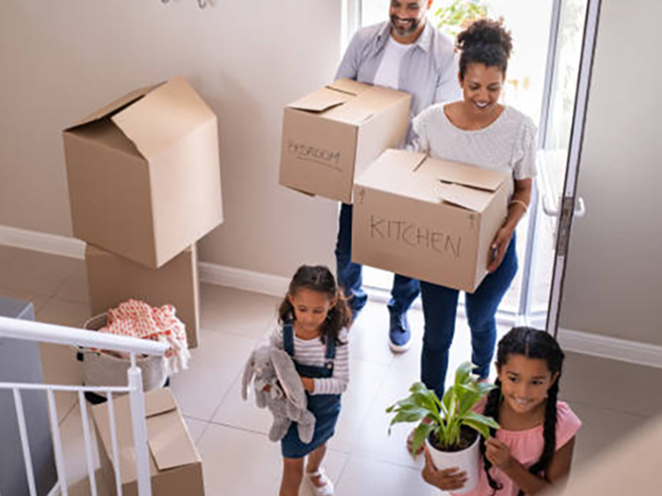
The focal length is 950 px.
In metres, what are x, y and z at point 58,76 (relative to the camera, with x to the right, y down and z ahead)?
(-1.07, -0.67, 3.72)

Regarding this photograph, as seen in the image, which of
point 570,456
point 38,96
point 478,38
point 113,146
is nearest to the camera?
point 570,456

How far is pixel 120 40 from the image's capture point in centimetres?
358

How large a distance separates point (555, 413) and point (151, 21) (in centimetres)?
217

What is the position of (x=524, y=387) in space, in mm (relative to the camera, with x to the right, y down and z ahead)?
(419, 302, 2073)

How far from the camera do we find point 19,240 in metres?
4.14

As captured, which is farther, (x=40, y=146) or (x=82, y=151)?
(x=40, y=146)

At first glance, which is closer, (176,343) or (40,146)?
(176,343)

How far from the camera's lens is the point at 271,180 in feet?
12.0

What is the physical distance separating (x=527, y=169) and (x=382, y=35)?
0.69 meters

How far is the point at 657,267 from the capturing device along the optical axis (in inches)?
125

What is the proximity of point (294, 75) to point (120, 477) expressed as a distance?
1600 millimetres

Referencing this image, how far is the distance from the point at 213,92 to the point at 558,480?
2048 millimetres

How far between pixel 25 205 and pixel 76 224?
2.63ft

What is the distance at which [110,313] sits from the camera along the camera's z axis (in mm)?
3355

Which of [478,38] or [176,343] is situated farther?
[176,343]

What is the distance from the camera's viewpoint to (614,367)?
3.31 metres

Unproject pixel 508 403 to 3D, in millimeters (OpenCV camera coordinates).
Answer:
(403, 352, 2166)

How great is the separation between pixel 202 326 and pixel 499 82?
1649 mm

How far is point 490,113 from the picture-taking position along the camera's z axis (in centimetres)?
267

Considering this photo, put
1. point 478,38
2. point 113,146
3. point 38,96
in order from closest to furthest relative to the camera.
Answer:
point 478,38 < point 113,146 < point 38,96

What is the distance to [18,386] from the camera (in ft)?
5.68

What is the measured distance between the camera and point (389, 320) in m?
3.72
